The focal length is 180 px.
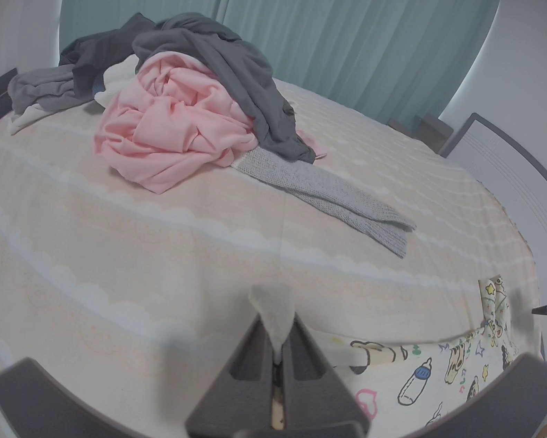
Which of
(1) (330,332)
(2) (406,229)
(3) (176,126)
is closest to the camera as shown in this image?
(1) (330,332)

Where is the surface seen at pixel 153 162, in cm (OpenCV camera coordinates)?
(-9.9, -4.6, 12.9)

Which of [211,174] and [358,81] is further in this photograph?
[358,81]

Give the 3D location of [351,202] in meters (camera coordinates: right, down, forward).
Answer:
(0.091, -0.019, 0.199)

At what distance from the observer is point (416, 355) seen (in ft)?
0.316

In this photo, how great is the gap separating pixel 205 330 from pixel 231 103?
7.53 inches

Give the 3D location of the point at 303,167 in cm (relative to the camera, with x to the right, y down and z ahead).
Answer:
(3.6, -6.3, 21.2)

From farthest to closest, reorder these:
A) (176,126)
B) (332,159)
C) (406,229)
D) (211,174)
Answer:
(332,159), (406,229), (211,174), (176,126)

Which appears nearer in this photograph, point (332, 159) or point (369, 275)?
point (369, 275)

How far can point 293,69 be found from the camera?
3.060ft

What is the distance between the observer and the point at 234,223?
0.145 metres

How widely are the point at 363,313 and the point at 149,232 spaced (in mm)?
175

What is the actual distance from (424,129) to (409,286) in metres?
1.573

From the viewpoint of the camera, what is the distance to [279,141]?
0.666 feet

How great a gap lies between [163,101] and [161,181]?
72mm

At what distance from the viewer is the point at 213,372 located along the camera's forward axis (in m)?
0.077

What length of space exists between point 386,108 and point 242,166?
148.8 cm

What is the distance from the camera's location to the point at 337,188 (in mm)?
205

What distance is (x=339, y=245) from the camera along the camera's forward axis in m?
0.164

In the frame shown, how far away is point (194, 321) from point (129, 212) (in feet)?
0.322

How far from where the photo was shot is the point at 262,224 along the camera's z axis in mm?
153

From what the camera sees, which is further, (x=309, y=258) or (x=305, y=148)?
(x=305, y=148)

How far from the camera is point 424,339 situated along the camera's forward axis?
0.117 metres
